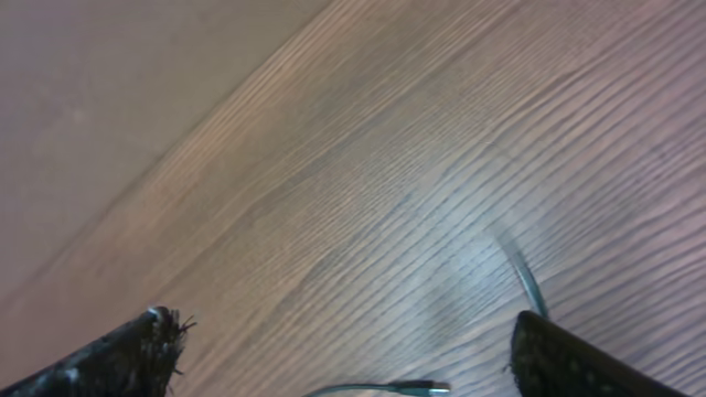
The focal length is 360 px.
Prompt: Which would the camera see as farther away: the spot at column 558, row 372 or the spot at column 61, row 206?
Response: spot at column 61, row 206

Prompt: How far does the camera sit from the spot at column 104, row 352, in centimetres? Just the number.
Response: 6.8

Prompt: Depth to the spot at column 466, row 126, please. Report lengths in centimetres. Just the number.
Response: 32.9

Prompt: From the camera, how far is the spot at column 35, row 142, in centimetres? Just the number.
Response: 38.3

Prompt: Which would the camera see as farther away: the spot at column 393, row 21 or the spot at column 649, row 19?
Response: spot at column 393, row 21

